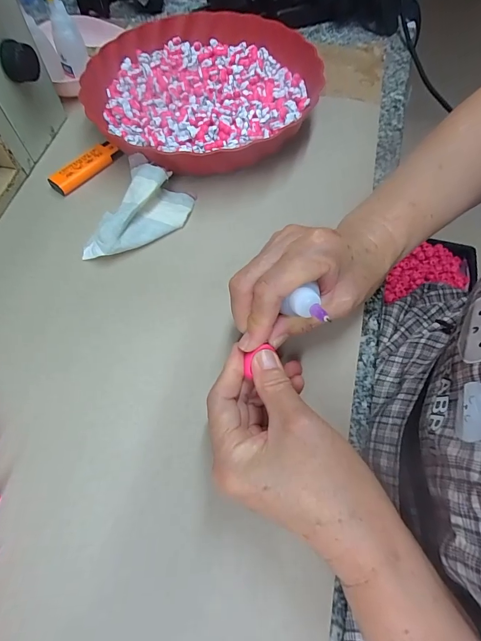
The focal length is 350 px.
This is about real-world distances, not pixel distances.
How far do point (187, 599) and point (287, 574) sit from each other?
2.40 inches

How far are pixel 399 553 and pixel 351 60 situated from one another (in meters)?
0.540

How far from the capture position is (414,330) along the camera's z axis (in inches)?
14.57

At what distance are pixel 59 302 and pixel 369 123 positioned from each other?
1.258 ft

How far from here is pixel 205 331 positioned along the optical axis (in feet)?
0.898

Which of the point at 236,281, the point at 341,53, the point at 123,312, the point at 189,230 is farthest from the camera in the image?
the point at 341,53

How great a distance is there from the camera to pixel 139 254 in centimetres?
30.8

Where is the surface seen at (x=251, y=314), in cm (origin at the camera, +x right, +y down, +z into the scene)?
(0.6, -0.4, 21.8)

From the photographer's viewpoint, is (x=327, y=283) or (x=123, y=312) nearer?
(x=327, y=283)

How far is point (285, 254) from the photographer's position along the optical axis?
8.46 inches

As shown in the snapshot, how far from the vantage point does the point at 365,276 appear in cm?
23.3

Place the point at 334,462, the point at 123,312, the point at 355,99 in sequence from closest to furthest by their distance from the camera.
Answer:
1. the point at 334,462
2. the point at 123,312
3. the point at 355,99

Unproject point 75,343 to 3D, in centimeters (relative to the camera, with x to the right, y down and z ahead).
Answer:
(-13.0, 1.8, 26.8)

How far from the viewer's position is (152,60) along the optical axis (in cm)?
39.5

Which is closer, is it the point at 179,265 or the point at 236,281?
the point at 236,281

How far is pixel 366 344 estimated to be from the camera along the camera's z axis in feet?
0.928

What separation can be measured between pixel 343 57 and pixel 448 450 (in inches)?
19.65

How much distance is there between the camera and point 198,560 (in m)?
0.214

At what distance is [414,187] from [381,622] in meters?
0.274

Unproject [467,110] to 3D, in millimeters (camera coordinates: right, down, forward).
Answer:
(191, -178, 296)

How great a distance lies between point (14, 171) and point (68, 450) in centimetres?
27.9

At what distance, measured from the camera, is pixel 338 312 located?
232mm
